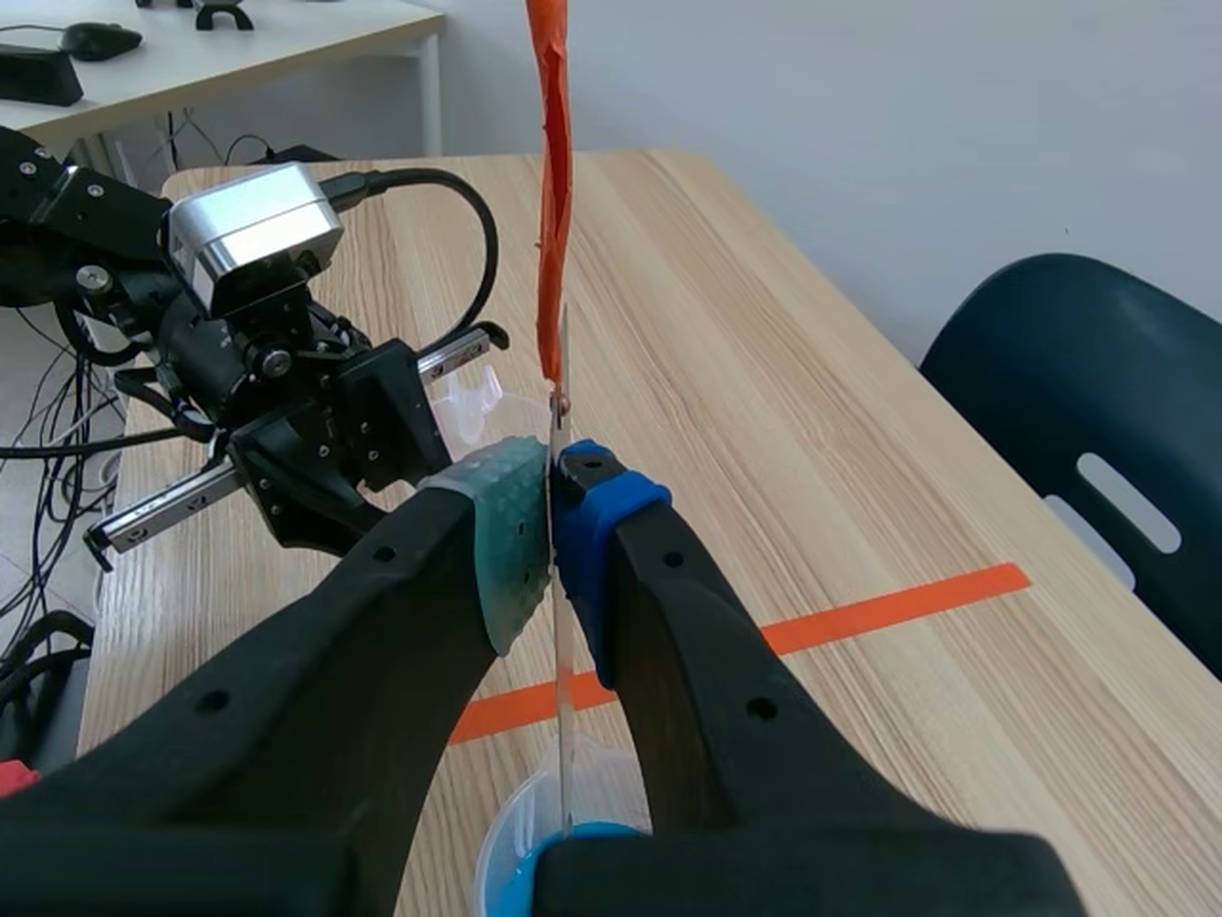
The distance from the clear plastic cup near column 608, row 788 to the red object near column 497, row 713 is 6.7 centimeters.
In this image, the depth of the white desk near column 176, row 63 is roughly 97.6 centimeters.
